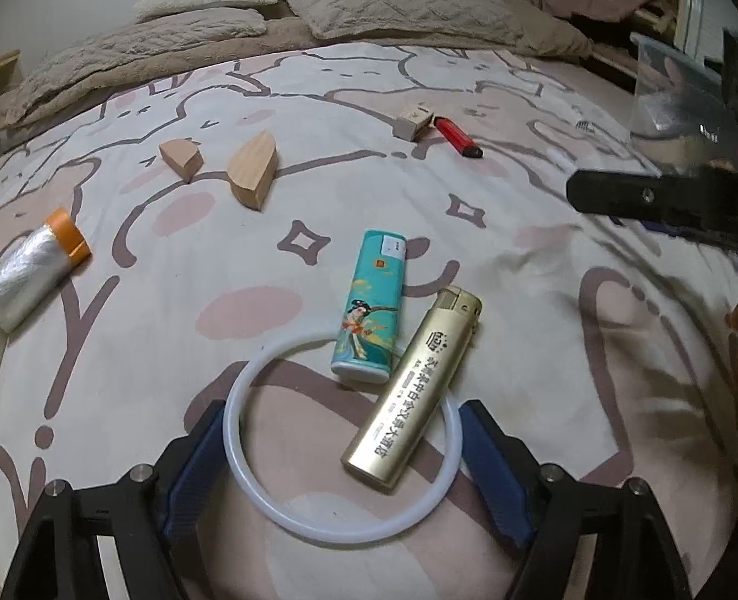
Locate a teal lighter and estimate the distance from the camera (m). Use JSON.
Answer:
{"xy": [371, 309], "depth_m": 0.130}

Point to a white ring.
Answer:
(347, 537)

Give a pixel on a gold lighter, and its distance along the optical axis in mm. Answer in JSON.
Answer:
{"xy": [414, 388], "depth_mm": 108}

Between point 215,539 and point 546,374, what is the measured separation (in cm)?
13.9

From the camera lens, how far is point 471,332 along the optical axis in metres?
0.126

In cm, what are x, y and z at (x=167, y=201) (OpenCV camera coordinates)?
(-14.3, -7.3, 20.1)

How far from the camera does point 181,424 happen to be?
10.4cm

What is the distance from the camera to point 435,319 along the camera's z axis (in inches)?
4.89

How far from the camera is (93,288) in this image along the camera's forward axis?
0.146 metres

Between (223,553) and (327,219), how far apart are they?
0.166 meters

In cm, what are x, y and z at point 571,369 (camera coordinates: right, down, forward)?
(8.9, 2.9, 12.5)

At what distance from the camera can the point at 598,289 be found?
15.7 cm

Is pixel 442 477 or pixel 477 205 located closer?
pixel 442 477

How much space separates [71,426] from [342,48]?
2.262ft

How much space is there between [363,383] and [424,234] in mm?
92

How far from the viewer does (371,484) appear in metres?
0.096

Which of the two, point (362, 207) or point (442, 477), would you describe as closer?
point (442, 477)

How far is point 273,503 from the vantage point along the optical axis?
87 mm

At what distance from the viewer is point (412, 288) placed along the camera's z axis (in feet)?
0.496

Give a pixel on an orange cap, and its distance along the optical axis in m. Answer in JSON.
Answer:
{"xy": [69, 235], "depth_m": 0.142}

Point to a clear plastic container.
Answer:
(672, 85)

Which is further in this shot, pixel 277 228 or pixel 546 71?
pixel 546 71
